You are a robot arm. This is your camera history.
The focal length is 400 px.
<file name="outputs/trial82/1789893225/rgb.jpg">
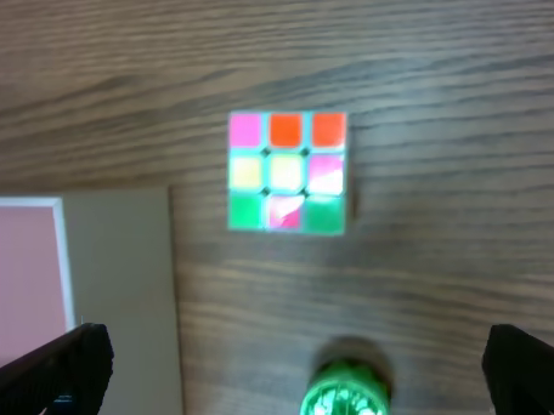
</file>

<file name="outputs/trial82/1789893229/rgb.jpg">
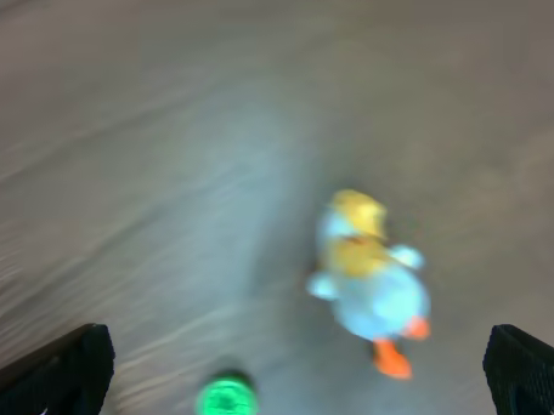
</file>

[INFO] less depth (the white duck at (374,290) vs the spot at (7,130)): the white duck at (374,290)
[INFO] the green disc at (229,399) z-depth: 14.6 inches
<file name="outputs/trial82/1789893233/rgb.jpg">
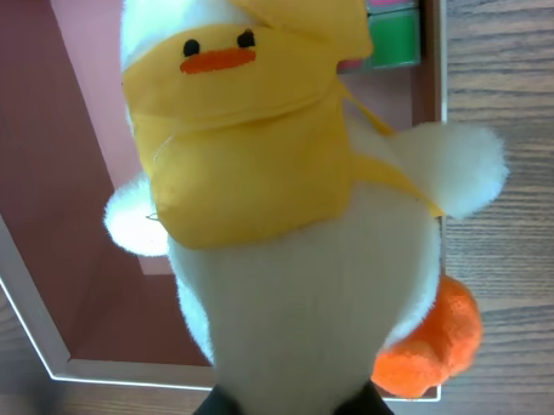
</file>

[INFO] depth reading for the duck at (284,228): 2.9 inches
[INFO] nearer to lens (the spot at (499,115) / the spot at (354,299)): the spot at (354,299)
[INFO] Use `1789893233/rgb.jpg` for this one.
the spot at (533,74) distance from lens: 7.0 inches
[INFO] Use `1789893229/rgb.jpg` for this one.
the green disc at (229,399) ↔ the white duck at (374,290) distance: 6.9 inches
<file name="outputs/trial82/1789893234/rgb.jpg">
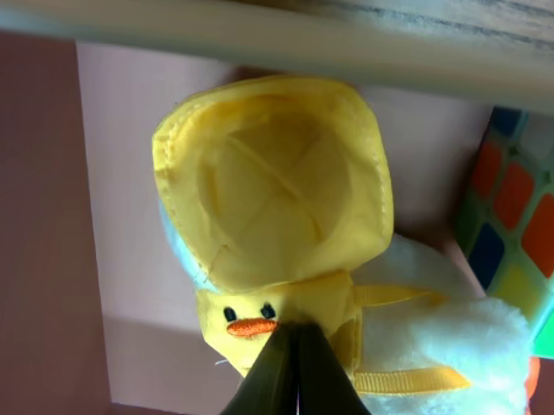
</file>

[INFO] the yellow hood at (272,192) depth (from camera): 4.0 inches
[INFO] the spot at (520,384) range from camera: 3.7 inches
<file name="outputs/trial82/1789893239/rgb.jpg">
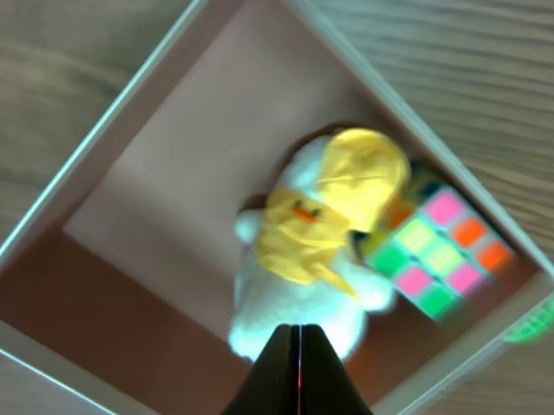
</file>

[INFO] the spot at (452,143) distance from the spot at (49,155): 9.5 inches
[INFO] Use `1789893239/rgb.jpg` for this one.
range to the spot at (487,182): 9.6 inches
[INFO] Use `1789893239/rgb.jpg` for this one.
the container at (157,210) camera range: 9.8 inches
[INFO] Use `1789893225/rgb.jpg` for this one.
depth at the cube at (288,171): 7.0 inches
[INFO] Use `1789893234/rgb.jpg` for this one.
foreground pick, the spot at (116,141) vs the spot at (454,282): the spot at (454,282)
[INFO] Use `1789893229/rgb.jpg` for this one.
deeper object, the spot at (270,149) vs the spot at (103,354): the spot at (270,149)
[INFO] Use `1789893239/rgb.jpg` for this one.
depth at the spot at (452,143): 9.3 inches
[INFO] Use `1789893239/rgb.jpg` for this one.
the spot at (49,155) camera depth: 9.3 inches
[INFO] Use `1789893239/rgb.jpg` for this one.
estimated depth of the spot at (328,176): 7.7 inches
